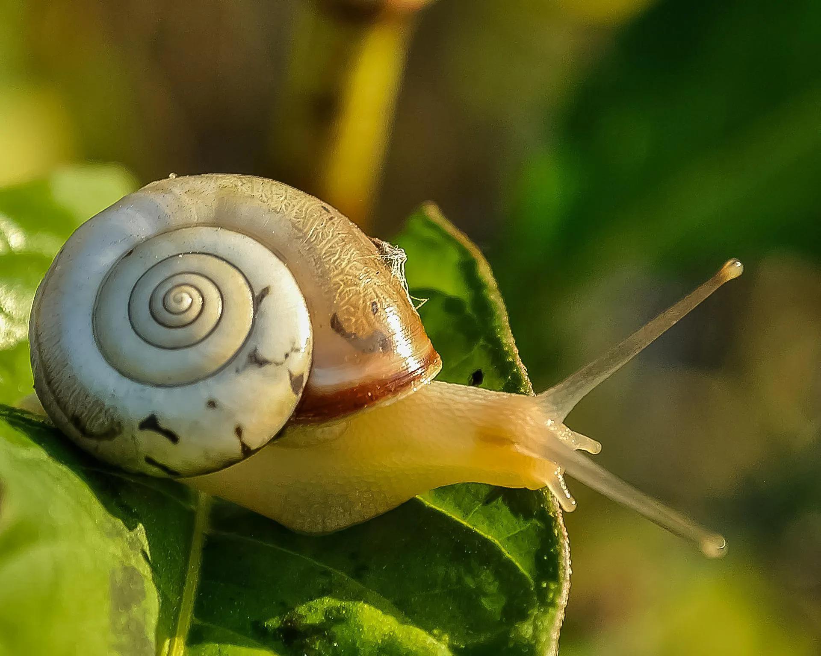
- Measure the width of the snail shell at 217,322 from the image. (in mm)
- Approximately 14 mm.
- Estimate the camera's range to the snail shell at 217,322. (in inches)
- Maybe 1.6 in.
